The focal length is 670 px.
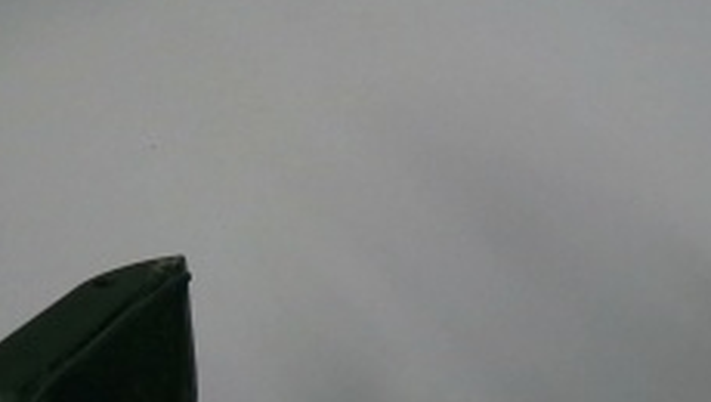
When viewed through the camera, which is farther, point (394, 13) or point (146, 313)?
point (394, 13)

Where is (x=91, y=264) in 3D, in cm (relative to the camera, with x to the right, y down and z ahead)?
(-6.7, 1.7, 18.2)

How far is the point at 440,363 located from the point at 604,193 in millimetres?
61

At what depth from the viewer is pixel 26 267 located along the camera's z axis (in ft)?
0.609

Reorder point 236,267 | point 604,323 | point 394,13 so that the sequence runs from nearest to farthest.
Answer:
1. point 604,323
2. point 236,267
3. point 394,13

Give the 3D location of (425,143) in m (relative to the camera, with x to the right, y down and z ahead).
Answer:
(0.020, -0.016, 0.184)

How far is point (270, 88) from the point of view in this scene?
0.688 feet

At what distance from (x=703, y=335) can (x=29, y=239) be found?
172 mm

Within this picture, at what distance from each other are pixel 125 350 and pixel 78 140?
15.0 centimetres

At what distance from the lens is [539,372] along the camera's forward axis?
13.9 cm

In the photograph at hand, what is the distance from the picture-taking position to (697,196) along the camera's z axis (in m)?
0.157

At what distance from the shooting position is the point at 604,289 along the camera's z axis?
147mm

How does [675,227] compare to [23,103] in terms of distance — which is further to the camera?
[23,103]

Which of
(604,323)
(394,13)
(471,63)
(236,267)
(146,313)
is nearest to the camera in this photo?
(146,313)

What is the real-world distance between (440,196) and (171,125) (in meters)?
0.086

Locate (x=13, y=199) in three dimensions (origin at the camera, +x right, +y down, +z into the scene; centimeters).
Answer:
(-9.4, 0.0, 20.2)

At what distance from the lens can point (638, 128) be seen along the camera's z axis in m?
0.173

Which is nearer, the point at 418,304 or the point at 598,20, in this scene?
the point at 418,304

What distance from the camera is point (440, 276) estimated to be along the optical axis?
0.158m

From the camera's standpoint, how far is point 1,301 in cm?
18.0

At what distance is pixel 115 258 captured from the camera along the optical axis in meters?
0.182

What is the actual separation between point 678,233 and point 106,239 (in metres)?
0.146

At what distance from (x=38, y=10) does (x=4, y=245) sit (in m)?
0.105
